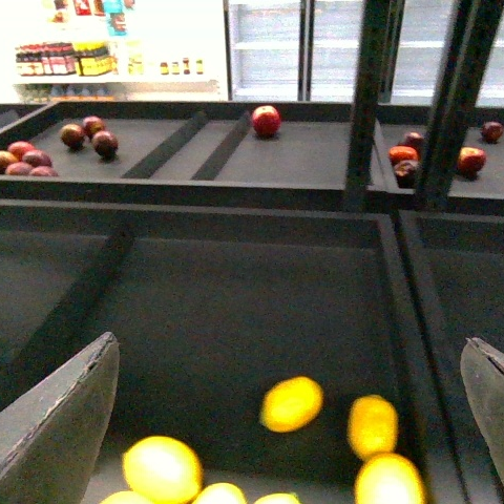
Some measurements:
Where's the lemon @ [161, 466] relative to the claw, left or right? left
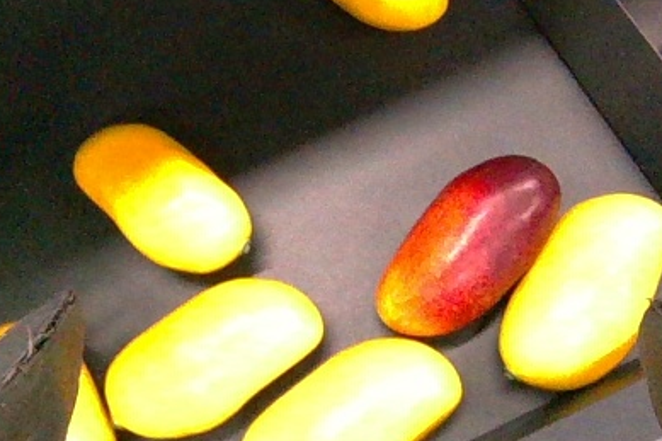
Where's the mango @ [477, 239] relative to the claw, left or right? right
